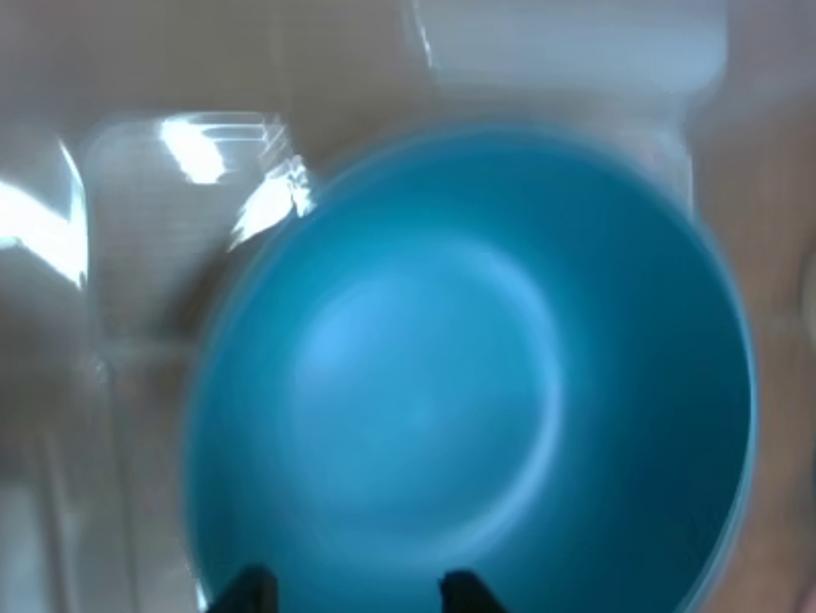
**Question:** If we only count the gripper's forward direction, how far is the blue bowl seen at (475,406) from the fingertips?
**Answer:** 13.4 cm from the fingertips.

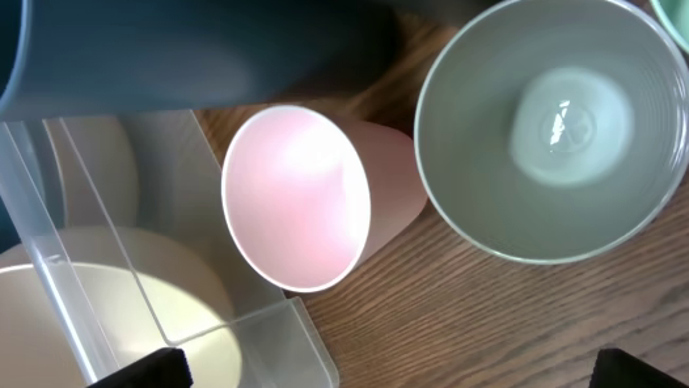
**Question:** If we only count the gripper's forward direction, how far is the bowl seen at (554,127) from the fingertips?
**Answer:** 12.1 cm from the fingertips.

